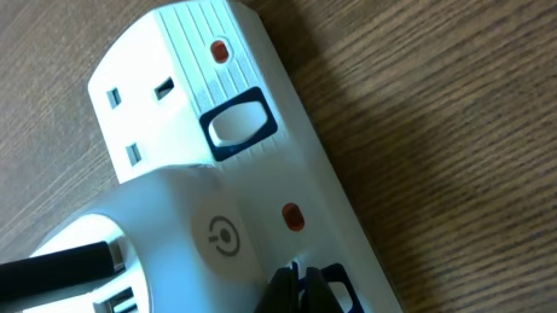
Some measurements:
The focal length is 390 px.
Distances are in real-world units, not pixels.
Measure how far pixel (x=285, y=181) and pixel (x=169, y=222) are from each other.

roughly 0.035 metres

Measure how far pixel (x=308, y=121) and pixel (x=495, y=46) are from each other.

roughly 0.056 metres

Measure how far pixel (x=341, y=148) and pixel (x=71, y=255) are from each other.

roughly 0.076 metres

